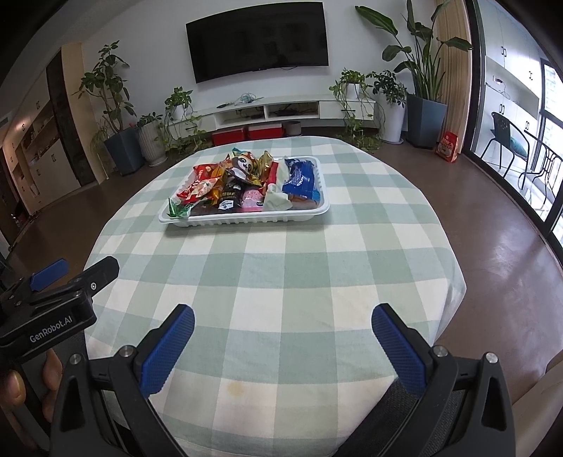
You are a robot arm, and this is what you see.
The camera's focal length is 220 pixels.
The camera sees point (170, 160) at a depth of 200 centimetres.
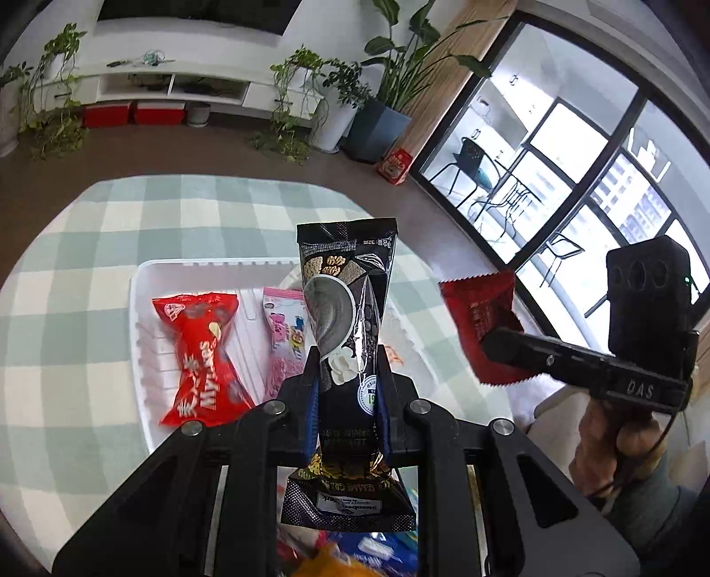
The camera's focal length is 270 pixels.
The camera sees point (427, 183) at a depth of 248 centimetres.
